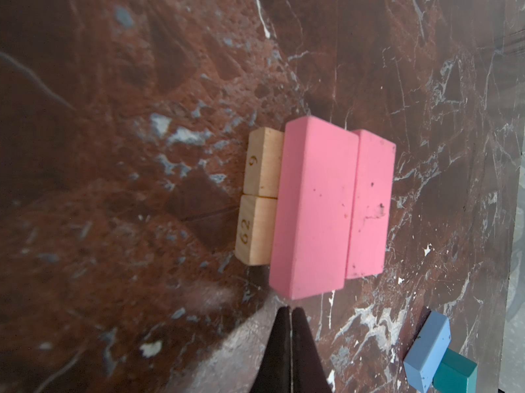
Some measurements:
If the arm picks up the pink bar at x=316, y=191 and sets it down on the blue block at x=425, y=354, is its sideways motion in the image leftward? -> no
Were the two exactly the same model, which would appear tinier in this gripper's view, the blue block at x=425, y=354 or the pink bar? -> the blue block
After a horizontal flip of the image, would the blue block at x=425, y=354 sit on the left side of the pink bar? -> yes
If you read the image row by row starting at the bottom edge, which of the blue block at x=425, y=354 or the pink bar comes up first? -> the blue block
If you ran a tape measure from the lens to each object, which of the pink bar or the blue block at x=425, y=354 would give the larger reading? -> the blue block
